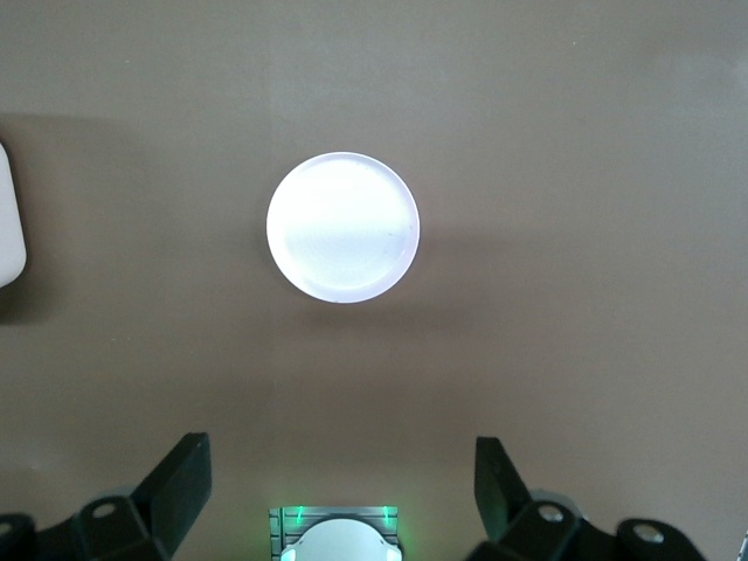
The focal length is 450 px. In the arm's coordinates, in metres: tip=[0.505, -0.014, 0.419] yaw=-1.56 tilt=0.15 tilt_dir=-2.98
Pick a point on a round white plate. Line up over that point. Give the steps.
Round white plate: pixel (344, 230)
Where the gripper would land: (357, 243)
Error right in the picture ≈ -0.016 m
Error up in the picture ≈ 0.017 m
Picture right, in the arm's axes = (cos(yaw), sin(yaw)) = (cos(-1.56), sin(-1.56)) = (0.011, -1.000)
Picture up, in the arm's axes = (-sin(yaw), cos(yaw)) = (1.000, 0.011)
Move = error right · picture right + error up · picture up = -0.016 · (0.011, -1.000) + 0.017 · (1.000, 0.011) = (0.017, 0.016) m
Target = tip + move = (0.505, -0.014) + (0.017, 0.016) = (0.522, 0.002) m
Distance to move = √(0.017² + 0.016²) = 0.023 m
Lined up before moving (within 0.02 m)? 0.023 ≥ 0.02, so no
